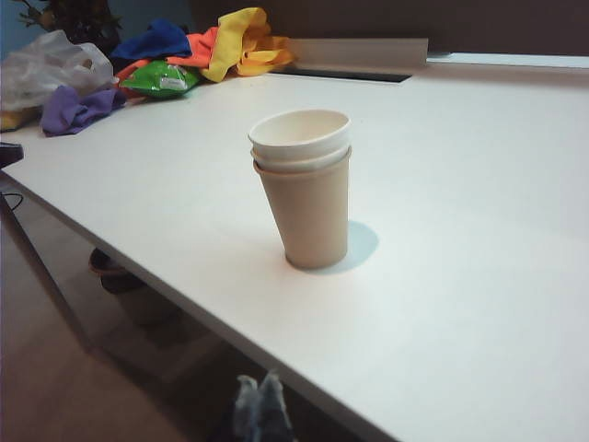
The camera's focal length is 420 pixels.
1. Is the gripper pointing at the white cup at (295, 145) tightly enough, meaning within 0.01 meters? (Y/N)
N
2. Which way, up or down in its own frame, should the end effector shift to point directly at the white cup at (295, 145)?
down
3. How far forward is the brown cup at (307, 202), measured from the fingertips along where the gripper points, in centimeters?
20.2
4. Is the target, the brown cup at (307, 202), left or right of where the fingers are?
right
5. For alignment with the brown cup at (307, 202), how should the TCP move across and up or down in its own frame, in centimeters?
right by 1.0 and down by 6.5
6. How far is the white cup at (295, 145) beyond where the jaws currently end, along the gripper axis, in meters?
0.201
